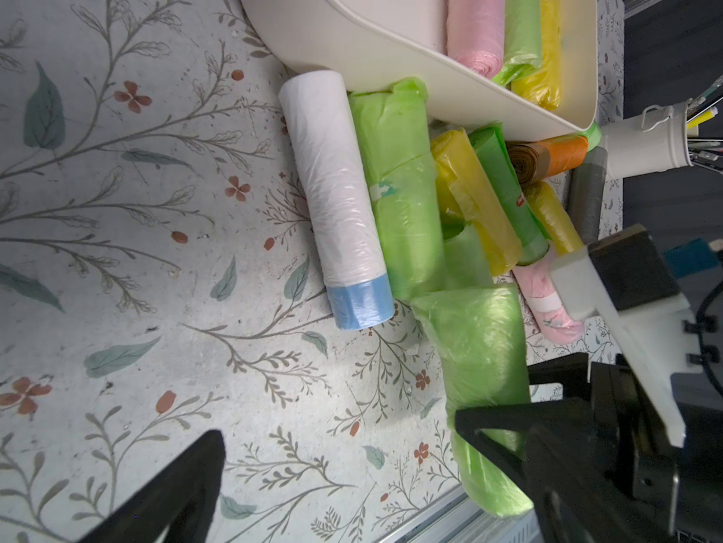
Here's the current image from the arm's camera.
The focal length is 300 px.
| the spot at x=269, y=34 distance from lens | 17.7 centimetres |
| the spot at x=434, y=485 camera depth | 29.2 centimetres |
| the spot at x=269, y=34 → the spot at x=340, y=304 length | 15.4 centimetres |
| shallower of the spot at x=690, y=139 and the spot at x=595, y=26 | the spot at x=595, y=26 |
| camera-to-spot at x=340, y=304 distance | 19.2 centimetres |
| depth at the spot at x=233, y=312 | 18.8 centimetres |
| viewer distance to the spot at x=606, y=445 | 13.3 centimetres |
